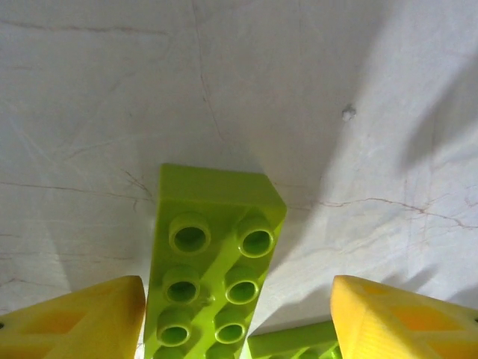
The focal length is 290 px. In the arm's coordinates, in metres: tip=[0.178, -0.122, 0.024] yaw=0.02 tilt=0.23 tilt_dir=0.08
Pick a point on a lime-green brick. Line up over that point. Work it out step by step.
Lime-green brick: pixel (213, 255)
Spot straight below the gripper: (237, 291)
Gap right in the image ≈ -0.008 m
Gap up in the image ≈ 0.020 m
Image right, in the arm's axes = (cos(yaw), sin(yaw)) = (cos(0.02), sin(0.02)) = (1.000, 0.020)
Image up, in the arm's axes = (-sin(yaw), cos(yaw)) = (-0.020, 1.000)
Move = gap right * image right + gap up * image up = -0.008 * (1.000, 0.020) + 0.020 * (-0.020, 1.000) = (-0.008, 0.020) m
Goal = tip + move = (0.178, -0.122) + (-0.008, 0.020) = (0.170, -0.102) m
Distance to move = sqrt((-0.008)^2 + 0.020^2) = 0.022 m
Lined up to begin with (within 0.02 m)? 0.022 >= 0.02, so no
